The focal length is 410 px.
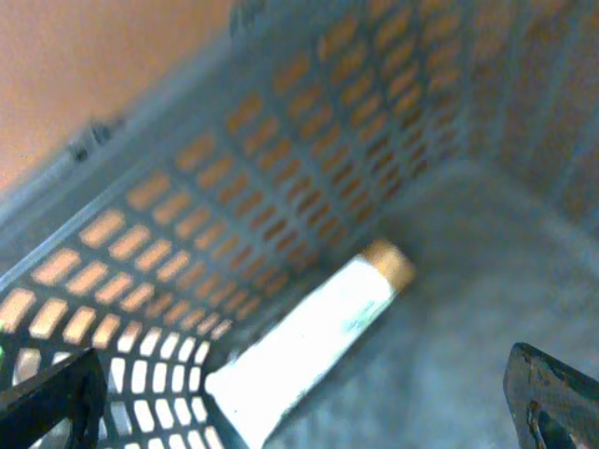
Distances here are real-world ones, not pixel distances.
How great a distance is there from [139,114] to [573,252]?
1.099 ft

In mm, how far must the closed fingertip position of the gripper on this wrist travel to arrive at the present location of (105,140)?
143

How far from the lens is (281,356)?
1.172 ft

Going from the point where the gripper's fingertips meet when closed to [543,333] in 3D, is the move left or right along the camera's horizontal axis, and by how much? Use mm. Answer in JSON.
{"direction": "right", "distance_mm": 190}

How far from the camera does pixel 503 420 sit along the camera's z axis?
0.299 meters

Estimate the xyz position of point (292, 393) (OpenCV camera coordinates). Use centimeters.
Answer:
(-0.6, 14.4, 34.3)

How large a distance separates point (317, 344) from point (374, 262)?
89mm

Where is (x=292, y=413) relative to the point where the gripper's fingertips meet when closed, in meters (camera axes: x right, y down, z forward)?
(-0.007, 0.130, 0.255)

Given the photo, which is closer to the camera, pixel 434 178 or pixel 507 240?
pixel 507 240

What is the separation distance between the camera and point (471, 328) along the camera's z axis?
1.076ft

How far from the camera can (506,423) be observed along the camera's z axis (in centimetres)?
29.8

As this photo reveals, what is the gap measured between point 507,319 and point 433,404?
3.56 inches

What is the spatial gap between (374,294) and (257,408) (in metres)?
0.141

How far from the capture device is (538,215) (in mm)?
343

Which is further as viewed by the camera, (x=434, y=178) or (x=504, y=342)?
(x=434, y=178)

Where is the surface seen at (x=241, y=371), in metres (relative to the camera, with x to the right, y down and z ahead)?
(-0.052, 0.132, 0.364)

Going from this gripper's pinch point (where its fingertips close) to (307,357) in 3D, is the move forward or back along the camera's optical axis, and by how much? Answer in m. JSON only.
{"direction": "forward", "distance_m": 0.254}

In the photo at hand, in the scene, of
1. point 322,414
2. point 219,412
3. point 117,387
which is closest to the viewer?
point 117,387

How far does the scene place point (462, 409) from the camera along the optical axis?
12.20 inches

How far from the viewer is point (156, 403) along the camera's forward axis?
32.6 centimetres

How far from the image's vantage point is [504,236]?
1.133 feet

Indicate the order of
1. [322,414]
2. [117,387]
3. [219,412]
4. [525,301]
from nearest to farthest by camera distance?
[117,387], [525,301], [322,414], [219,412]

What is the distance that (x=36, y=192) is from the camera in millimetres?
179

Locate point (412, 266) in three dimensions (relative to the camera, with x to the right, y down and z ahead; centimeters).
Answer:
(10.2, 3.8, 36.2)

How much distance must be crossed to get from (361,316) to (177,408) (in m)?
0.173

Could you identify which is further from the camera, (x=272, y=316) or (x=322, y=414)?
(x=272, y=316)

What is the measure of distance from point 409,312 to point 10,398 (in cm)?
31.7
